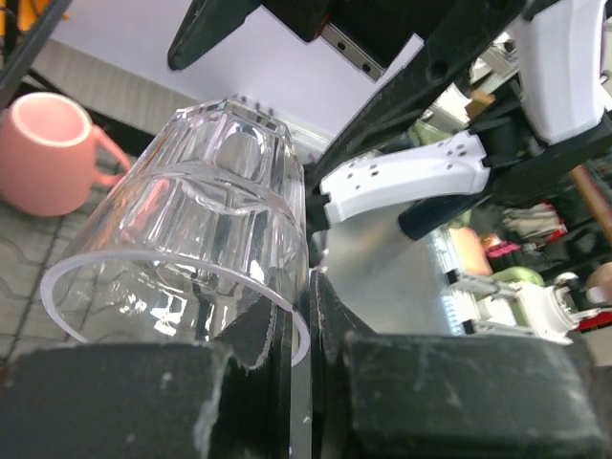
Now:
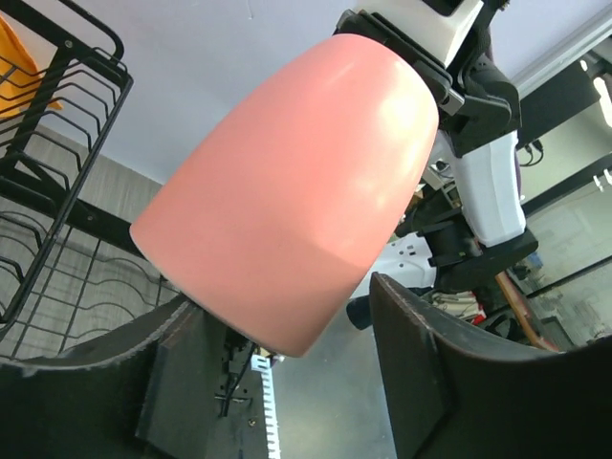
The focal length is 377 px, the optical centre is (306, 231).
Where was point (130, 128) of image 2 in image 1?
[145, 35]
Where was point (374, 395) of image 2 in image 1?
[428, 306]
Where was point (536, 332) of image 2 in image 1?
out of view
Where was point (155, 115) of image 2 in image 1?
[167, 15]
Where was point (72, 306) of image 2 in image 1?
hidden
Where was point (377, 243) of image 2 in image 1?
moved
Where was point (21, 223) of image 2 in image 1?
hidden
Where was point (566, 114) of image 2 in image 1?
out of view
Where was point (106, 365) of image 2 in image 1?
on the gripper
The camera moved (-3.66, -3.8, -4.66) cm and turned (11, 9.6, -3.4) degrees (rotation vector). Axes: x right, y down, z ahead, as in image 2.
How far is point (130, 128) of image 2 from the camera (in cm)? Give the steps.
In image 1: (145, 35)
Lens distortion: small
Without the rotation = (145, 35) rotated by (-11, -9.6, 3.4) degrees = (91, 97)
Disparity in x = 91 − 130 = -39 px
Pixels from centre = 91 − 306 = -215 px
Depth = (focal length × move right − pixels from centre × move ahead) / disparity = (377 × (-3.66) − (-215) × (-4.66)) / (-39) = (-1379.82 − 1001.9) / (-39) = -2381.72 / (-39) = 61.1 cm
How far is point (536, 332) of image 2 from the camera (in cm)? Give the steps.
In image 1: out of view, so can't triangulate
Depth by eye ≈ 237.4 cm
